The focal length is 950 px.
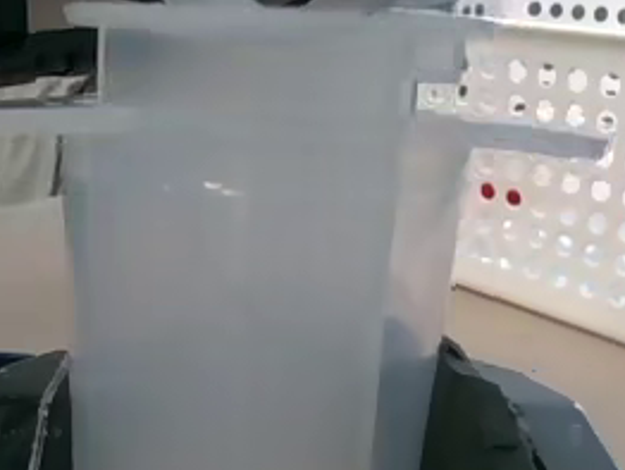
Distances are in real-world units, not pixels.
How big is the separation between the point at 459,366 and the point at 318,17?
0.107 feet

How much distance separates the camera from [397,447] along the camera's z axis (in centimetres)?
8.3

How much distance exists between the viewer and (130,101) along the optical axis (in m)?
0.075

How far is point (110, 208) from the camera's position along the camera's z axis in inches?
3.04

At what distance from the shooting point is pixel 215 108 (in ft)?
0.245

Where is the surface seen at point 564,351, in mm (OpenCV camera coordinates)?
(105, 51, 419)

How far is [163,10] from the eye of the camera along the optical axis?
0.074 m

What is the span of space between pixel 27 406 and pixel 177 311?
1.5 cm

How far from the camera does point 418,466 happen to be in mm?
86

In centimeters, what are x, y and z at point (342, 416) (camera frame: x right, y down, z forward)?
(0.2, 1.5, 8.0)

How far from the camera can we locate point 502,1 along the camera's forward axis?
60.9 cm

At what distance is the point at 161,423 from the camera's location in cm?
7.9

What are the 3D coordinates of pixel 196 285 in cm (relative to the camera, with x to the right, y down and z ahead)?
(-1.0, 0.4, 7.7)

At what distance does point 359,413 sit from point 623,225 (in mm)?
360

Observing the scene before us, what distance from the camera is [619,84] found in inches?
16.13

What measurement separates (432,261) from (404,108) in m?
0.013
